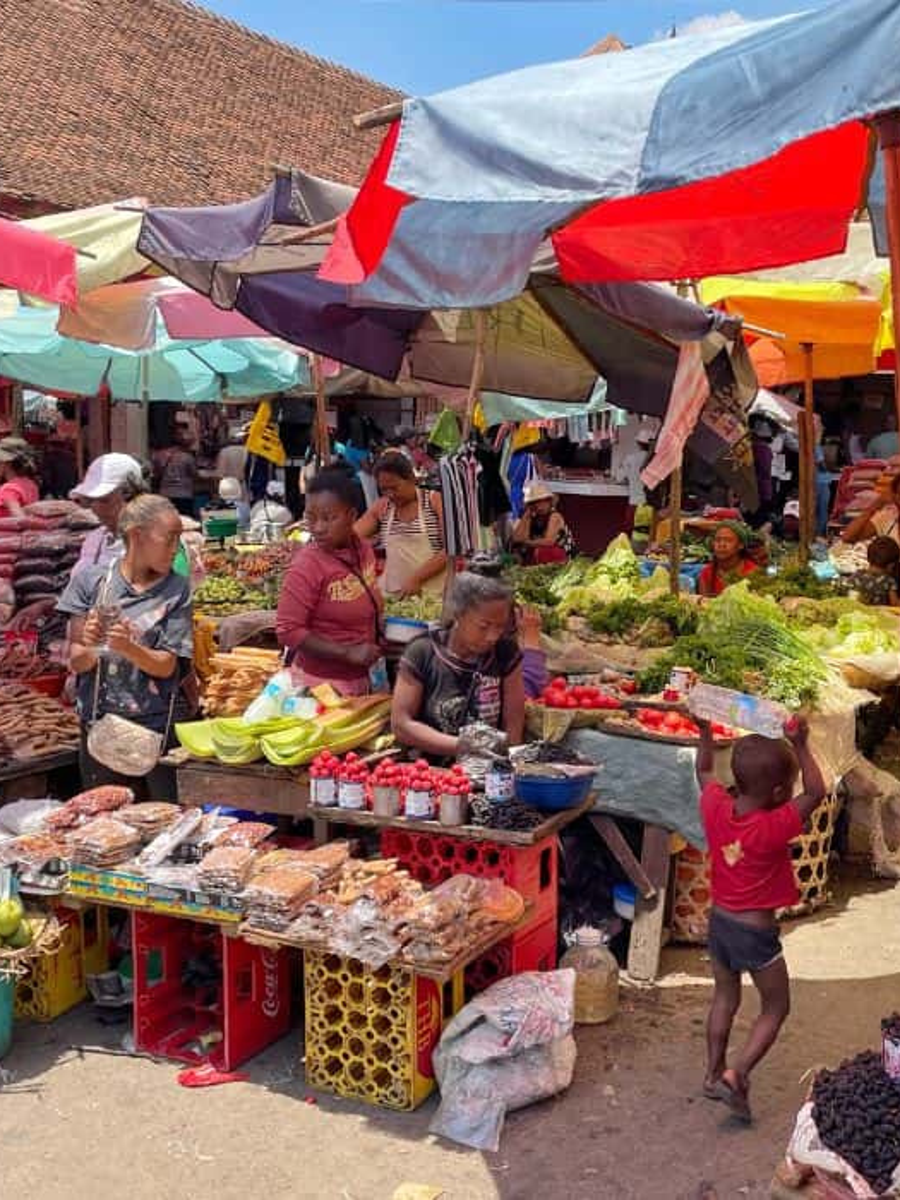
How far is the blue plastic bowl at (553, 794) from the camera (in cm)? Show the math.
Endpoints: (515, 791), (590, 794)
Real span ≈ 29.1 cm
Apparent span = √((590 − 515)² + (794 − 791)²) = 75 px
Focal length ≈ 1270 px
Distance from the camera = focal length × real span / apparent span = 1270 × 29.1 / 75 = 492.8 cm
